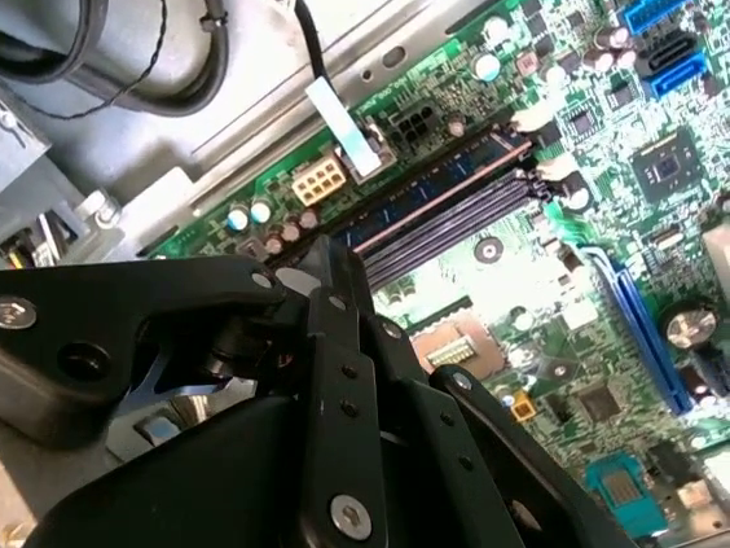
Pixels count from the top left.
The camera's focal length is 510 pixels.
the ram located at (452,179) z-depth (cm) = 17.4
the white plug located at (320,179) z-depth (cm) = 19.0
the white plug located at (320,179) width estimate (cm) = 1.3
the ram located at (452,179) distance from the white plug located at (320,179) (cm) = 4.8
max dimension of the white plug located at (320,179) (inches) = 0.8
